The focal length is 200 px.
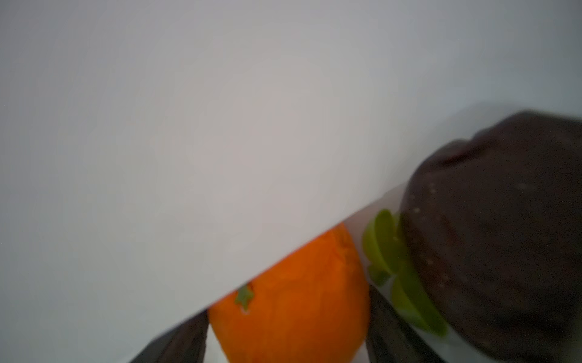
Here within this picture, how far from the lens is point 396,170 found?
3.93 inches

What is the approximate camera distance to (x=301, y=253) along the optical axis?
2.97 inches

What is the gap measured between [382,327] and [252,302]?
0.151ft

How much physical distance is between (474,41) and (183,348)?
160 mm

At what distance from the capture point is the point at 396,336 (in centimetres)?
6.5

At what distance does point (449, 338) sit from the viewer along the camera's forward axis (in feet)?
0.26

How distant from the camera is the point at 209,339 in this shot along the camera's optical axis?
123mm

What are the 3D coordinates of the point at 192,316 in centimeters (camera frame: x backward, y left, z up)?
(-7.3, 3.4, -4.6)

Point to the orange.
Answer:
(299, 276)

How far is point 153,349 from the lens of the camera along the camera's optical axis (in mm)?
61

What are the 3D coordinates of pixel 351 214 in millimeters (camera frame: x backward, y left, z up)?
(-108, -34, -18)

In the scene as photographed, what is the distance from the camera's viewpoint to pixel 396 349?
62 mm

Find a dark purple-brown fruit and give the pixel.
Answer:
(488, 251)

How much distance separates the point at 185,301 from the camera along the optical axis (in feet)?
0.49

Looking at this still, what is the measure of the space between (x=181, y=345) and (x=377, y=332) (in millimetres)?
66
